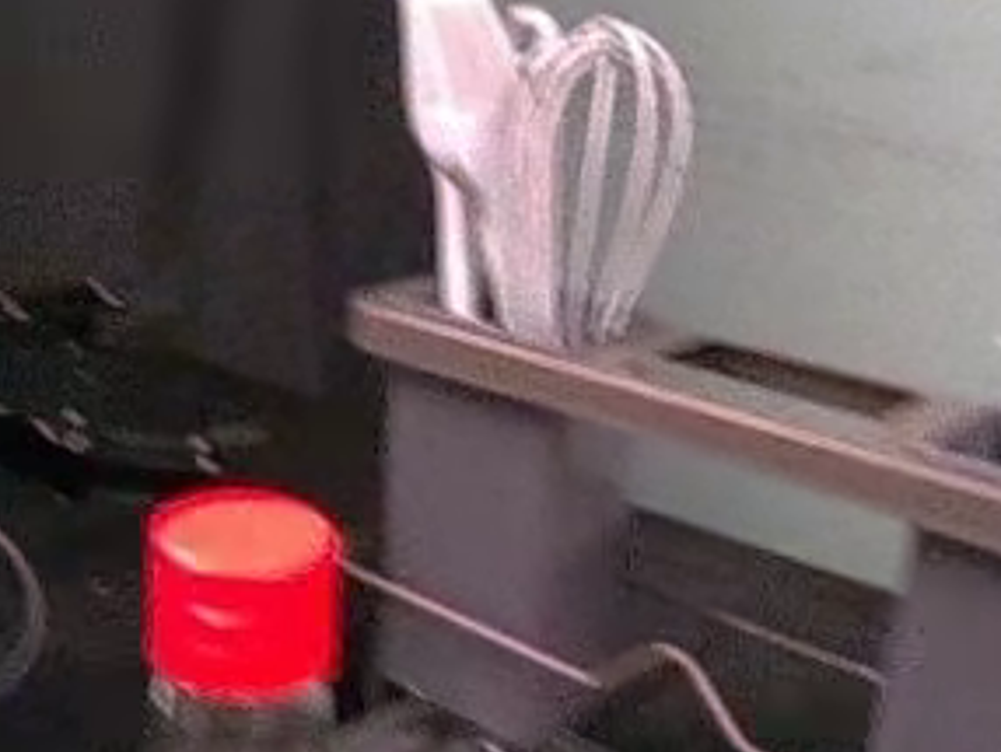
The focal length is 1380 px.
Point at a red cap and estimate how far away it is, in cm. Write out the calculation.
Position in the image: (243, 564)
Endpoints: (148, 592), (337, 592)
Apparent span = 337 − 148 = 189 px
Physical span ≈ 2.9 cm
Distance from the camera = focal length × physical span ÷ apparent span = 1380 × 2.9 ÷ 189 = 21.2 cm
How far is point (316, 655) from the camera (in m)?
0.217
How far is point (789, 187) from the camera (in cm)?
89.8
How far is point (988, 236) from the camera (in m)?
0.825
